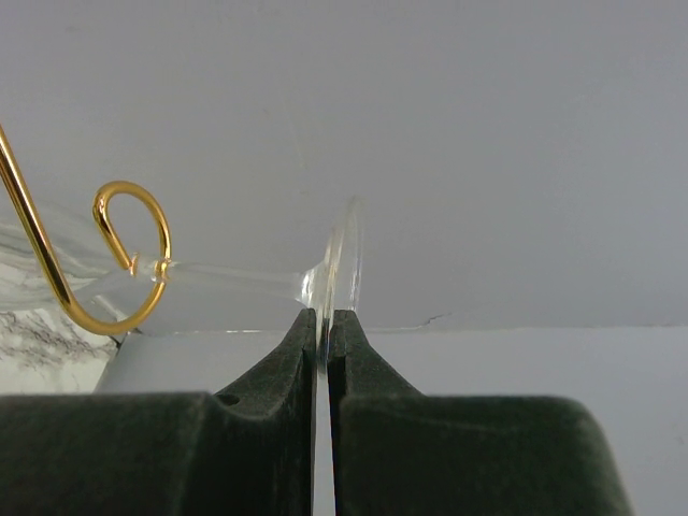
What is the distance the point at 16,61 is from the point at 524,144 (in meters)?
0.378

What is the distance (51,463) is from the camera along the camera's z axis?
31 millimetres

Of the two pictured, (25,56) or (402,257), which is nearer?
(25,56)

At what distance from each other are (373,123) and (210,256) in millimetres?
238

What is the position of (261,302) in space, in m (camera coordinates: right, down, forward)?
(-0.103, 0.052, 0.516)

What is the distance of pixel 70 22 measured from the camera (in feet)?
0.915

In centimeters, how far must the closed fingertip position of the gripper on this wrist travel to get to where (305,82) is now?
20.9

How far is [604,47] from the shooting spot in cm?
26.4

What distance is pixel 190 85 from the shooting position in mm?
307

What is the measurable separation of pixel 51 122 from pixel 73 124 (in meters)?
0.019

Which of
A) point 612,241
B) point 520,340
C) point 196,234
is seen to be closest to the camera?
point 612,241

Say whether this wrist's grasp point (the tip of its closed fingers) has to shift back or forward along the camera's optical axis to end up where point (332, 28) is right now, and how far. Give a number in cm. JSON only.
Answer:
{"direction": "forward", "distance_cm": 12.1}

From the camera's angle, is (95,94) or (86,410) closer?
(86,410)

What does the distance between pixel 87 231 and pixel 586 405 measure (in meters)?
0.542

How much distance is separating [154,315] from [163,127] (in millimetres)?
308

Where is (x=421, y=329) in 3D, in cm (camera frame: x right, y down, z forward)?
(9.3, 8.5, 51.9)

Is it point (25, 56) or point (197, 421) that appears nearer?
point (197, 421)

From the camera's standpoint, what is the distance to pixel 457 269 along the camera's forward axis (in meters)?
0.434

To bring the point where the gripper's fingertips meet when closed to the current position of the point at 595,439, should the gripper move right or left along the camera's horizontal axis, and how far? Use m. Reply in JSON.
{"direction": "right", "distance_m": 0.026}

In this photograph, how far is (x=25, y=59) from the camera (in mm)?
301

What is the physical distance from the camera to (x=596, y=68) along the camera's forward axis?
274mm

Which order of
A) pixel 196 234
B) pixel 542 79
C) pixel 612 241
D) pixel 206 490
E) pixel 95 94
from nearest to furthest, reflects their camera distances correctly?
pixel 206 490
pixel 542 79
pixel 95 94
pixel 612 241
pixel 196 234

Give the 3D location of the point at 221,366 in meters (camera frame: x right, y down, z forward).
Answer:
(-0.160, 0.137, 0.546)

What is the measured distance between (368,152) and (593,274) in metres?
0.263

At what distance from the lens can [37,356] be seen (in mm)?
428

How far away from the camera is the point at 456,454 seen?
31 mm

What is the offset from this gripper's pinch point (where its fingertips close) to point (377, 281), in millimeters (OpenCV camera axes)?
(41, 5, 311)
